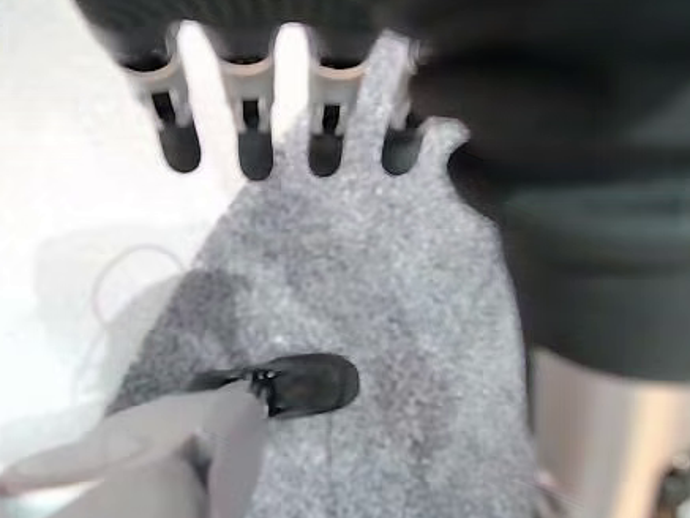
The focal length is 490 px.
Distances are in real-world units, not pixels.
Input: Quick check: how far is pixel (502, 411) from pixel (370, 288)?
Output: 21.3 cm
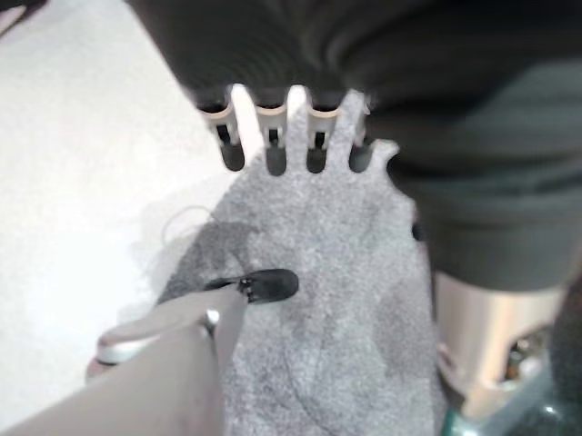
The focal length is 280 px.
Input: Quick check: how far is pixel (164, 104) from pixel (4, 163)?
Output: 34.7 cm
